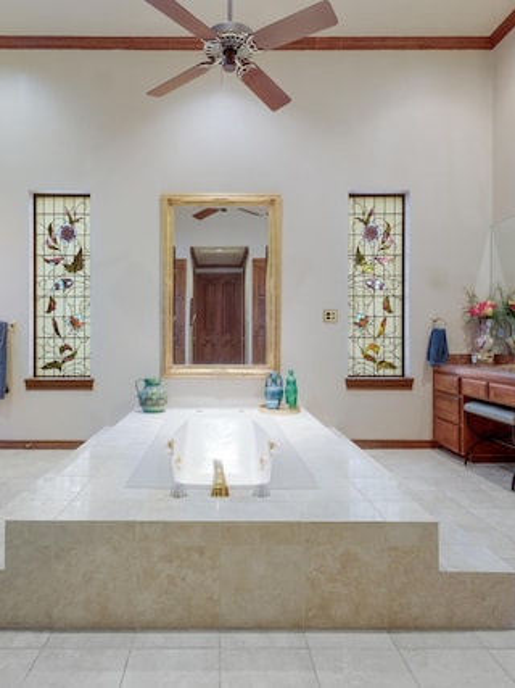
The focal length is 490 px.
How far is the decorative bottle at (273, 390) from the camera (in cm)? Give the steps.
Edge pixels: (273, 371), (273, 409)
True size ≈ 31.3 cm
Apparent size = 409 − 371 = 38 px
Depth = focal length × true size / apparent size = 490 × 31.3 / 38 = 403.6 cm
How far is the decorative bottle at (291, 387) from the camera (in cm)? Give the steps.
Edge pixels: (291, 369), (291, 409)
True size ≈ 32.6 cm
Apparent size = 409 − 369 = 40 px
Depth = focal length × true size / apparent size = 490 × 32.6 / 40 = 399.4 cm
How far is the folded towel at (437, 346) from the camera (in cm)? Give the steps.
Edge pixels: (437, 327), (437, 365)
True size ≈ 32.5 cm
Apparent size = 365 − 327 = 38 px
Depth = focal length × true size / apparent size = 490 × 32.5 / 38 = 419.1 cm
